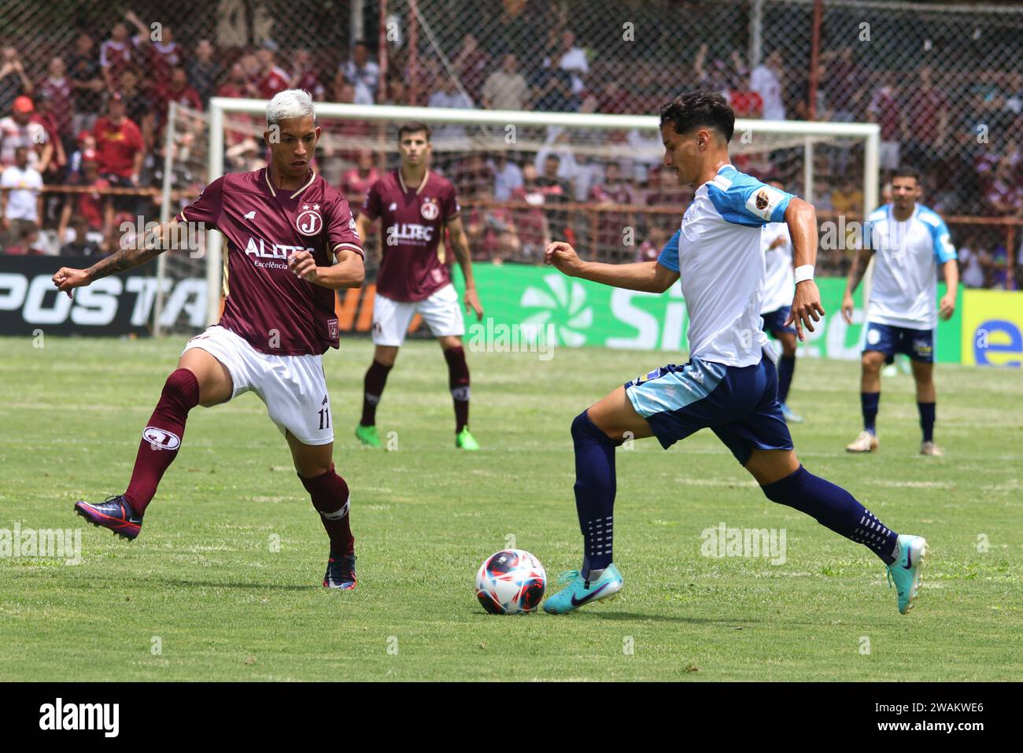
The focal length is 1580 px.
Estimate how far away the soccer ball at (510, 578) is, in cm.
670.3
